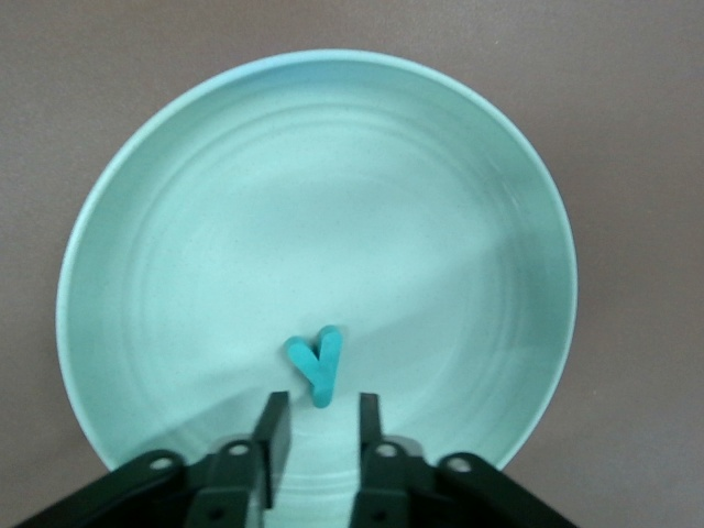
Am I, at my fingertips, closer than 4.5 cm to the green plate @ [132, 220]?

no

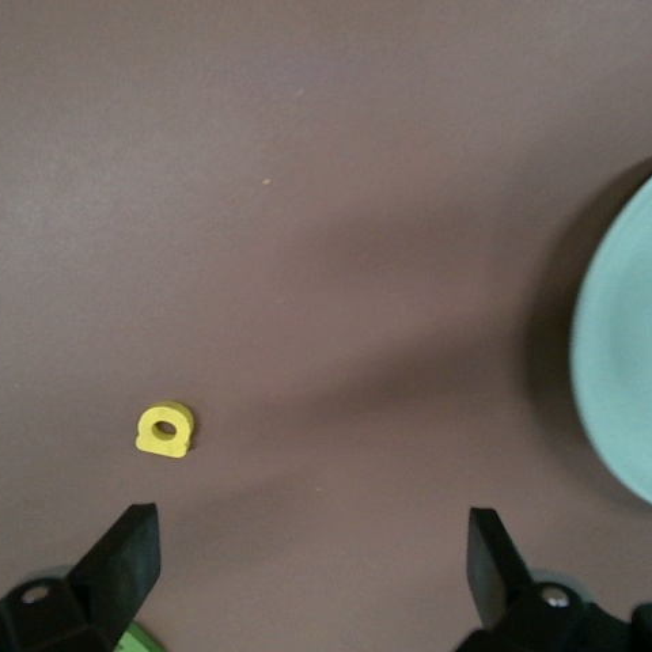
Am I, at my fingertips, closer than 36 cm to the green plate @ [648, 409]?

yes

